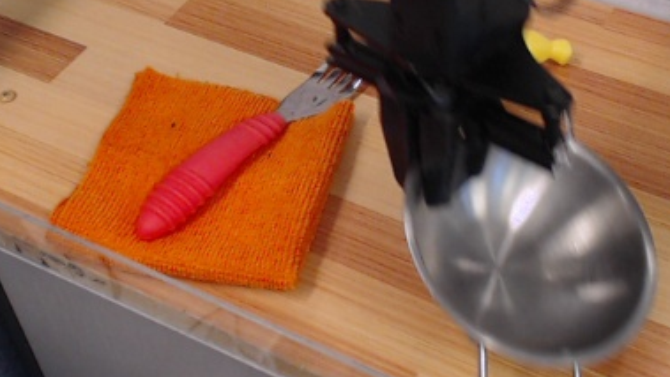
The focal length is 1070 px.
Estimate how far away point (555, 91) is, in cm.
34.4
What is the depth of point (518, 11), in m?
0.367
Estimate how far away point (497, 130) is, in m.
0.363
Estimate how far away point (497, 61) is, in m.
0.358
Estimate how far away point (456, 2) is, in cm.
33.3
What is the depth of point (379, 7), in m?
0.385
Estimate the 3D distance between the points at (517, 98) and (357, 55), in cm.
7.5
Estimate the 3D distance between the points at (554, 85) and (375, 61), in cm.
7.4
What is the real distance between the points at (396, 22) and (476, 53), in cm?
2.8
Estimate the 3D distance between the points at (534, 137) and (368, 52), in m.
0.075
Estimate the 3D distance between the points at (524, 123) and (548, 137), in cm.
1.3
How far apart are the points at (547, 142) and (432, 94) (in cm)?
4.6
